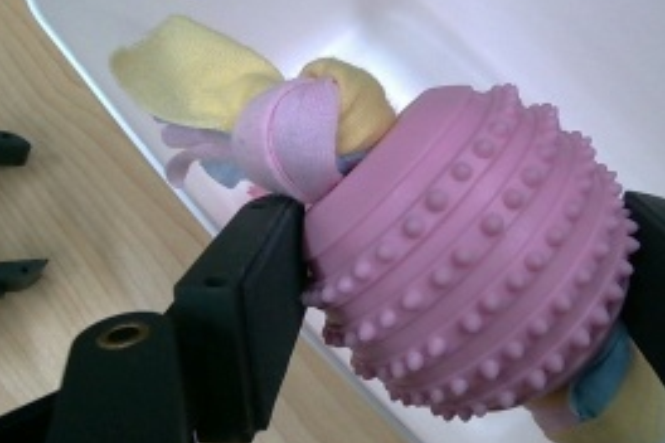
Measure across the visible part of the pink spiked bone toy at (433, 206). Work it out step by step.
Real size ≈ 4.7 cm
Opposite edges: (326, 308), (538, 107)
Size in pixels = sqrt((538 - 326)^2 + (308 - 107)^2) = 292 px
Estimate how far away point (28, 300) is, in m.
0.28
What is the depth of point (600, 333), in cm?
8.4
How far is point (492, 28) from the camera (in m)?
0.29
